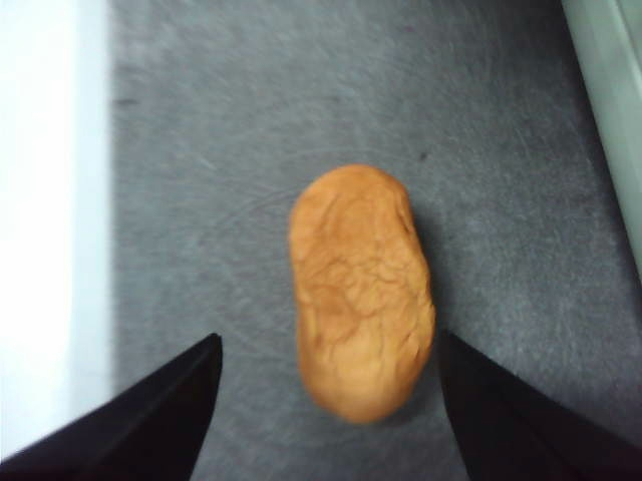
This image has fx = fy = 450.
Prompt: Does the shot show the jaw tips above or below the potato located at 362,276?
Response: Below.

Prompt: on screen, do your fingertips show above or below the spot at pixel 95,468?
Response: Above.

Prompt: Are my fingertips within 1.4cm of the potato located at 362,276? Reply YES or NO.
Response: NO.

